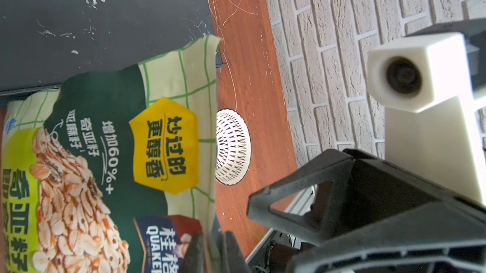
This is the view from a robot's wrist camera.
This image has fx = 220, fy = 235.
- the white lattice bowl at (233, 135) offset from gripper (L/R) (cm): right: 3.4
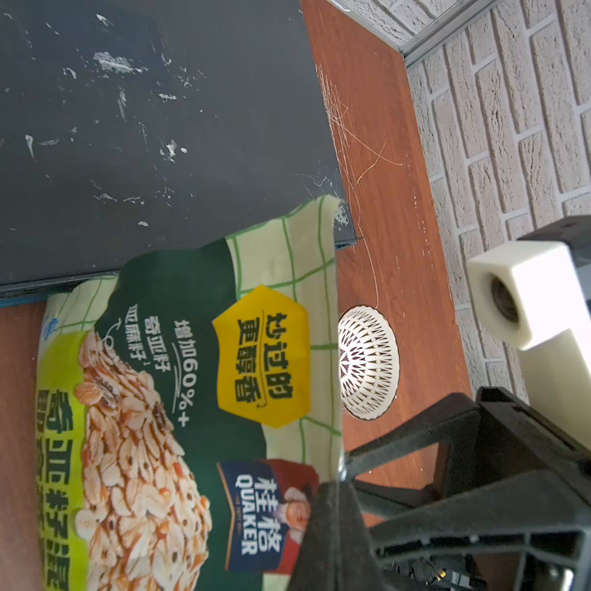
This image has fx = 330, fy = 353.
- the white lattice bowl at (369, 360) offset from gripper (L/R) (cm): right: 3.7
